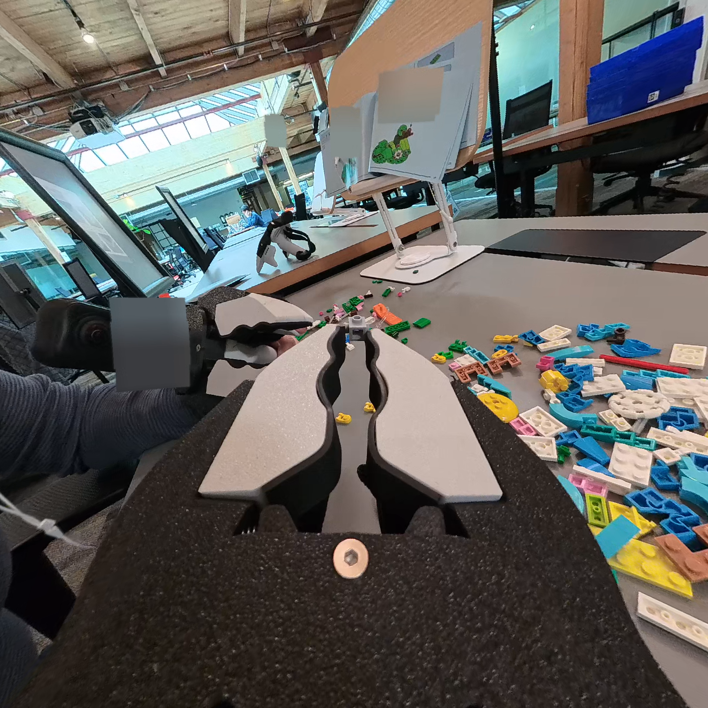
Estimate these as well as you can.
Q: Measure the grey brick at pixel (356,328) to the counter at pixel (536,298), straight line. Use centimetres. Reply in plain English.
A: The estimated distance from the counter at pixel (536,298) to the grey brick at pixel (356,328) is 30.5 centimetres.
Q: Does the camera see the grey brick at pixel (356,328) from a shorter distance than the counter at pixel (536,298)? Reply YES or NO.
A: YES
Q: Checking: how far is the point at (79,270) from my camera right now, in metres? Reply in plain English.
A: The estimated depth of the point at (79,270) from the camera is 2.388 metres.
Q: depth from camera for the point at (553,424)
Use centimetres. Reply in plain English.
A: Along the camera's viewing axis, the point at (553,424) is 19.9 centimetres out.
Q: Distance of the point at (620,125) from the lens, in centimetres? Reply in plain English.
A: Seen from the camera, the point at (620,125) lies at a depth of 125.4 centimetres.
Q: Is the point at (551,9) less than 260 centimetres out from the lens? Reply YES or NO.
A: NO
